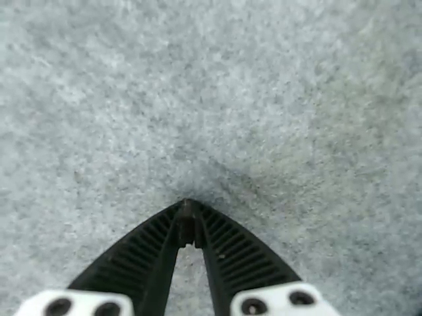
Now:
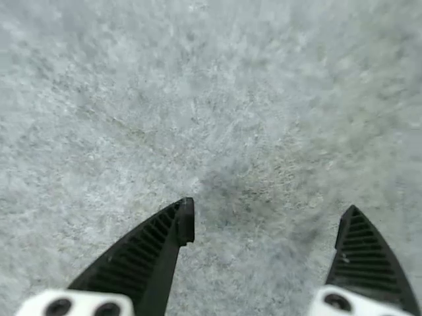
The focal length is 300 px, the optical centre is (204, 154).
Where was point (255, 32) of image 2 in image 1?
[394, 65]
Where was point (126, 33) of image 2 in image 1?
[241, 66]
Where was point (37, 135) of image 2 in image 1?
[128, 179]
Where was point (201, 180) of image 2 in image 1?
[308, 230]
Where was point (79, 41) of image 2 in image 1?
[186, 74]
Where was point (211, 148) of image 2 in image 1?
[325, 195]
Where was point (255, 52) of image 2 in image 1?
[391, 88]
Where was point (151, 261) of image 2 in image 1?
on the gripper
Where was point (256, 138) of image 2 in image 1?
[378, 185]
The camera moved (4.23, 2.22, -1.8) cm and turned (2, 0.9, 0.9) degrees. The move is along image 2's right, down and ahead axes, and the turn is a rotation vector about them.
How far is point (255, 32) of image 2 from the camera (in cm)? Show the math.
Match in image 1: (394, 65)
Lens distortion: small
With the camera's turn undone = (394, 65) rotated by (-2, -0.9, -0.9) degrees = (384, 74)
Parallax in x = 384 − 255 = 129 px
Pixels from centre = 384 − 204 = 180 px
Depth = (focal length × move right − pixels from centre × move ahead) ÷ parallax = (300 × 4.23 − 180 × (-1.8)) ÷ 129 = (1269 − (-324)) ÷ 129 = 1593 ÷ 129 = 12.3 cm
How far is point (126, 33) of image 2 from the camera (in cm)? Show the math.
Match in image 1: (241, 66)
Lens distortion: small
With the camera's turn undone = (241, 66) rotated by (-2, -0.9, -0.9) degrees = (235, 77)
Parallax in x = 235 − 126 = 109 px
Pixels from centre = 235 − 204 = 31 px
Depth = (focal length × move right − pixels from centre × move ahead) ÷ parallax = (300 × 4.23 − 31 × (-1.8)) ÷ 109 = (1269 − (-55.8)) ÷ 109 = 1324.8 ÷ 109 = 12.2 cm
